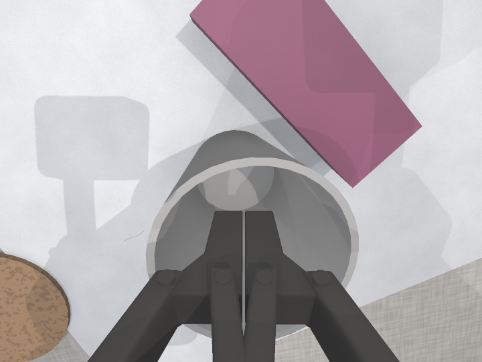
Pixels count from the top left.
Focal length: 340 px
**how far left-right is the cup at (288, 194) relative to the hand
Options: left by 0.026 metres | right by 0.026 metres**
right by 0.026 metres

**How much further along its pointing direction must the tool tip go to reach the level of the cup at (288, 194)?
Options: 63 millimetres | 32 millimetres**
63 millimetres

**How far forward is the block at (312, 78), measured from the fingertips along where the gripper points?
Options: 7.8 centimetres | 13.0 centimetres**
7.8 centimetres

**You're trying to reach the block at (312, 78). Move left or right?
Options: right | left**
right

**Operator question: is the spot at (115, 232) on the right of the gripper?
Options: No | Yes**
No

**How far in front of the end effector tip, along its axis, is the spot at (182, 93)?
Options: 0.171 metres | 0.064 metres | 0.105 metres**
0.105 metres

